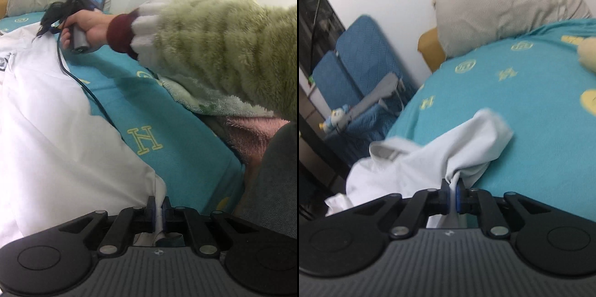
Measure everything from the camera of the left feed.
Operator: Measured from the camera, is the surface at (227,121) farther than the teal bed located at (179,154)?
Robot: Yes.
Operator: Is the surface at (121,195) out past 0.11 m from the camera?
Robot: Yes.
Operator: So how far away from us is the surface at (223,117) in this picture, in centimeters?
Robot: Approx. 34.3 cm.
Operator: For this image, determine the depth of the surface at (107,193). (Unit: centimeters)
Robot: Approx. 15.5 cm.
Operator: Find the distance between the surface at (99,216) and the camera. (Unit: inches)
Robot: Approx. 3.6 in.
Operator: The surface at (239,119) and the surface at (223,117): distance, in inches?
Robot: Approx. 1.4 in.
